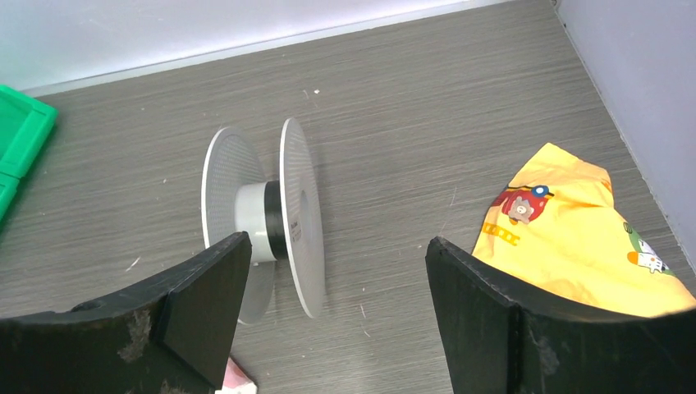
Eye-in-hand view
**Based on this photo, does the spool appear right of the end effector?**
nope

**Getting the spool to the yellow cloth located at <556, 238> means moving it which way on screen, right or left?**
right

